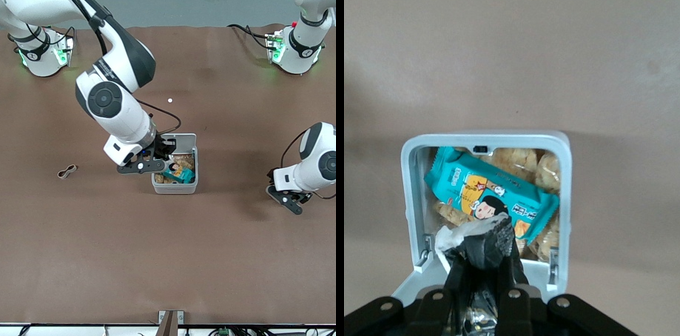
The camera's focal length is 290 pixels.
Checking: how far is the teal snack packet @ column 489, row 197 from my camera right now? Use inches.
I'd say 9.8 inches.

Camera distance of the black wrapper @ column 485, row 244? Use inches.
It's 5.6 inches away.

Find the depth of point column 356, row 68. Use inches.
Around 14.7 inches.

